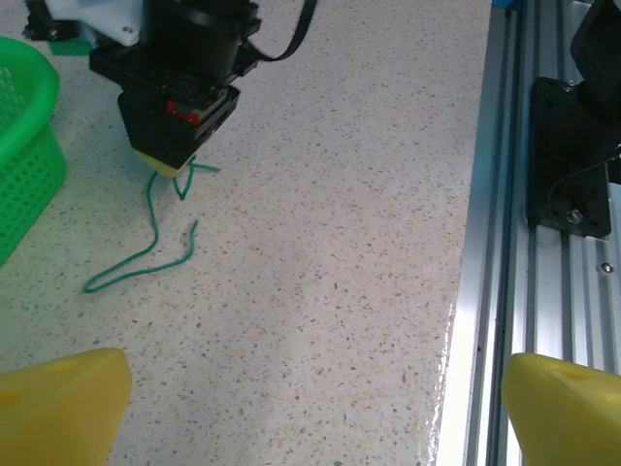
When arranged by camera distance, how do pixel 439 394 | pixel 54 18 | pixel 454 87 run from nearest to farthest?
pixel 54 18
pixel 439 394
pixel 454 87

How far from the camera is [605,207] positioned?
34.5cm

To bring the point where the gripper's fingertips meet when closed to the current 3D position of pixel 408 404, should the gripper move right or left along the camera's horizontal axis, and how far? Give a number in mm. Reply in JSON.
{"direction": "right", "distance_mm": 68}

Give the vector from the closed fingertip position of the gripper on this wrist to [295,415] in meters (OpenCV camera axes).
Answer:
(-0.012, 0.091, 0.166)

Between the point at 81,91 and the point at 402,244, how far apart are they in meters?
0.364

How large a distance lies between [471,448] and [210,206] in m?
0.273

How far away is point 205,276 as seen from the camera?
30.4 centimetres

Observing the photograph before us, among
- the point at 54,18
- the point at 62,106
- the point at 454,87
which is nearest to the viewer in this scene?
the point at 54,18

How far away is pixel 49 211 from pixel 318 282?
24.1cm

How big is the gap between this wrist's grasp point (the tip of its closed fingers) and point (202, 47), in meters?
0.187

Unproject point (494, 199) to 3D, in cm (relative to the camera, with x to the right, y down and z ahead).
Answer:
(17.3, -3.1, 35.4)

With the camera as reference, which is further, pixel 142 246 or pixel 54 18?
pixel 142 246

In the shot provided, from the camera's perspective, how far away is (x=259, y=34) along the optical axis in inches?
17.82

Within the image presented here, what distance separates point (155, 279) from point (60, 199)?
0.399ft

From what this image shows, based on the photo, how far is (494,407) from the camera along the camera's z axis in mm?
266

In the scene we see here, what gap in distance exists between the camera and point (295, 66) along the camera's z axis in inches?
16.86

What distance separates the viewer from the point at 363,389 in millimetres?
269

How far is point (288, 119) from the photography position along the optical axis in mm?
389

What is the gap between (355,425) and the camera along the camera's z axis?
0.844 feet

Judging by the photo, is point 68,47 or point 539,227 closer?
point 68,47

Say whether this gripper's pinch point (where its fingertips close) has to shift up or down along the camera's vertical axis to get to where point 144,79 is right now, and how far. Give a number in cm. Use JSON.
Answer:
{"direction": "up", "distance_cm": 11.8}

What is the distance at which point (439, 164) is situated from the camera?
369 mm

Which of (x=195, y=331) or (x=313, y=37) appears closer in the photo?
(x=195, y=331)

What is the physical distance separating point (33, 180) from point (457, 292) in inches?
13.56

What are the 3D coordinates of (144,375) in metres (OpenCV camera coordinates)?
(-0.118, 0.101, 0.266)

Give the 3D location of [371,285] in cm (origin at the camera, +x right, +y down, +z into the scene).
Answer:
(4.9, 4.3, 30.6)

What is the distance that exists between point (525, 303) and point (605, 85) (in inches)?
7.00
